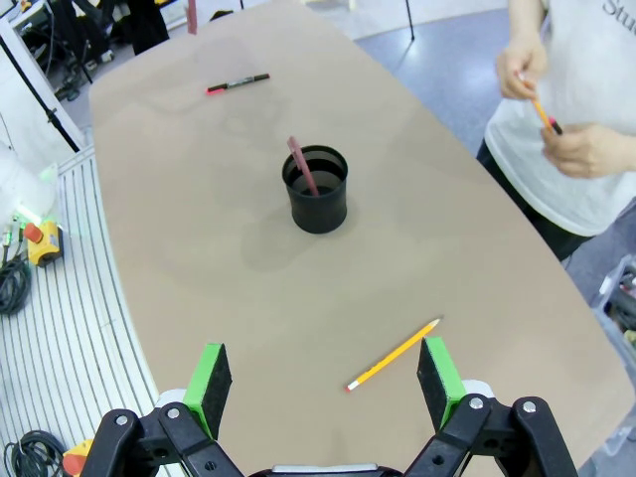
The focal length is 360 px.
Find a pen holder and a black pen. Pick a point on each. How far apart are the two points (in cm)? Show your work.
Pen holder: at (321, 214), depth: about 47.2 cm
Black pen: at (213, 89), depth: about 65.8 cm
Difference across the image: about 34.8 cm
Depth difference = 65.8 - 47.2 = 18.6 cm
Distance = sqrt(difference across the image^2 + depth difference^2) = sqrt(34.8^2 + 18.6^2) = 39.5 cm
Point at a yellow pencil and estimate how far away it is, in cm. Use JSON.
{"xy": [429, 328], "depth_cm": 44.6}
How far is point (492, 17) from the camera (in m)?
2.360
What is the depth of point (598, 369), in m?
0.397
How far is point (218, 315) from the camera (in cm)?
47.5
